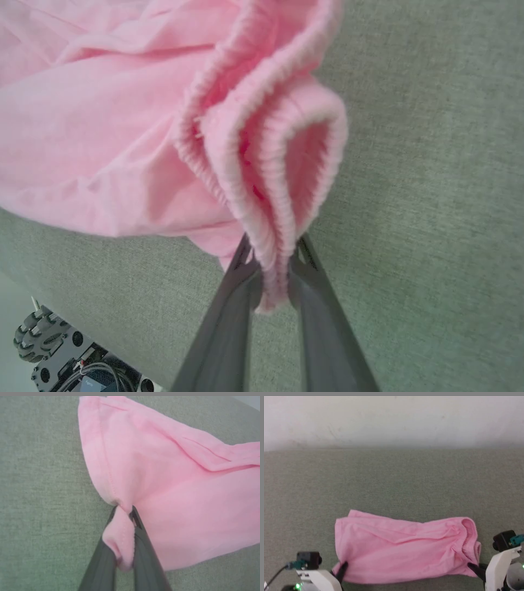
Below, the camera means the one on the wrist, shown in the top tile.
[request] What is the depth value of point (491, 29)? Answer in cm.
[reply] 10.2cm
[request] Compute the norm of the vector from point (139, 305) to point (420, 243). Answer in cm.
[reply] 15.8cm
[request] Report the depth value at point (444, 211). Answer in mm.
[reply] 104mm
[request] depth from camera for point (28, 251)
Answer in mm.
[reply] 207mm
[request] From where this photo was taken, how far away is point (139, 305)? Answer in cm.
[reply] 16.4cm
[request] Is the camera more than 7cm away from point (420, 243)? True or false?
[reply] true
